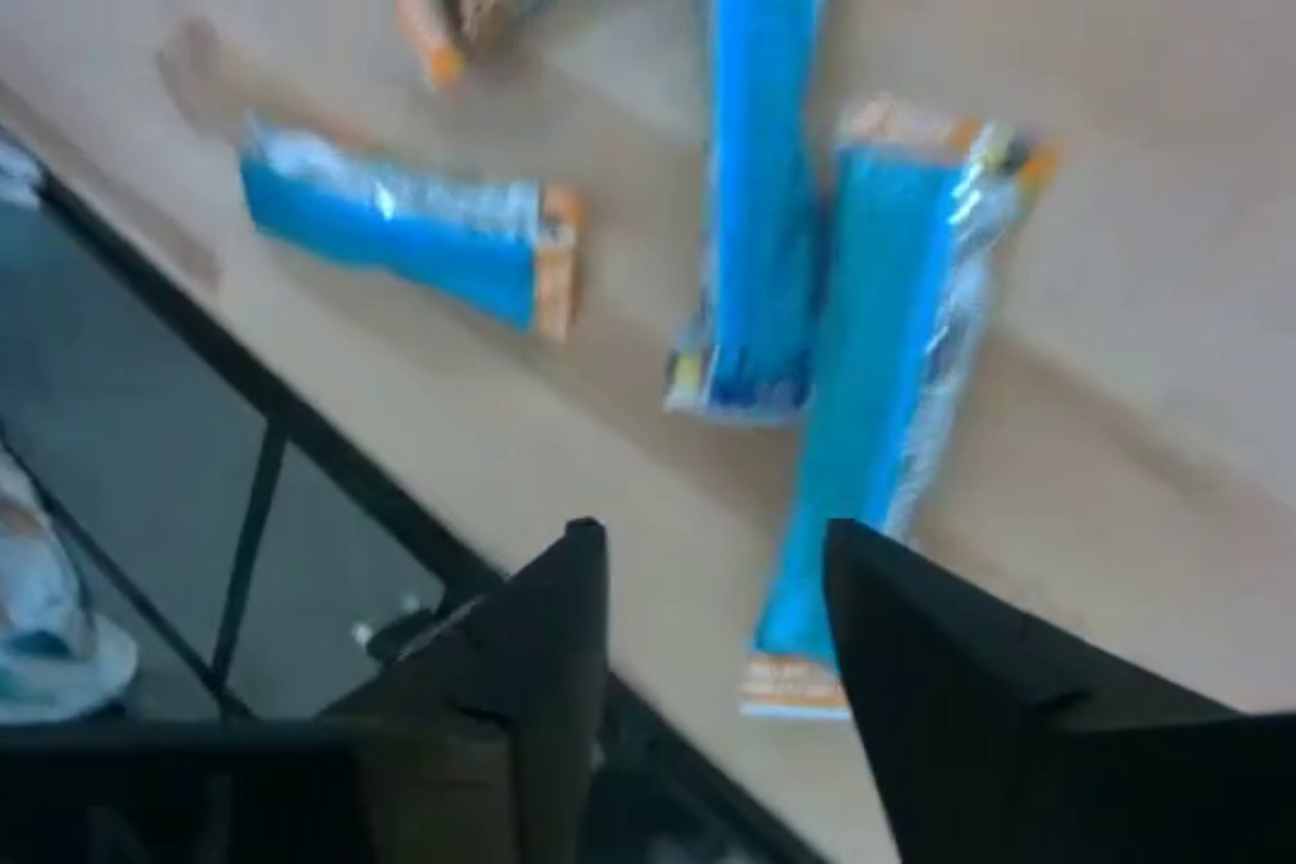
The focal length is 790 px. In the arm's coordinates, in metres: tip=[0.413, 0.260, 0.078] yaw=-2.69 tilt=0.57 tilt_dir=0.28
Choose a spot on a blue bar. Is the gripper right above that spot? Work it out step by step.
Blue bar: at (879, 409)
Where the gripper would land: (865, 455)
Gap right in the picture ≈ 0.003 m
Gap up in the picture ≈ 0.010 m
Picture right, in the arm's axes = (cos(yaw), sin(yaw)) = (cos(-2.69), sin(-2.69)) = (-0.900, -0.436)
Picture up, in the arm's axes = (-sin(yaw), cos(yaw)) = (0.436, -0.900)
Move = gap right × picture right + gap up × picture up = 0.003 × (-0.900, -0.436) + 0.010 × (0.436, -0.900) = (0.002, -0.010) m
New position = tip + move = (0.413, 0.260) + (0.002, -0.010) = (0.415, 0.250) m
Length of the move = √(0.002² + (-0.010)²) = 0.010 m
Lined up (within 0.02 m)? 0.010 < 0.02, so yes
